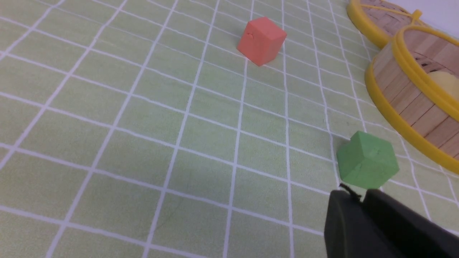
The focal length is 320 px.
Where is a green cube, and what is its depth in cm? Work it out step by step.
Location: (367, 159)
Opposite edges: (359, 186), (376, 136)
Size in the image = sqrt((376 - 359)^2 + (186 - 136)^2) = 53 px
True size: about 4.8 cm
Distance from the camera = focal length * true size / size in the image = 320 * 4.8 / 53 = 29.0 cm
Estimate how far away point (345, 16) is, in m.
0.575
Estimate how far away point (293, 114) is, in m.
0.331
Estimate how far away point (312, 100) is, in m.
0.361
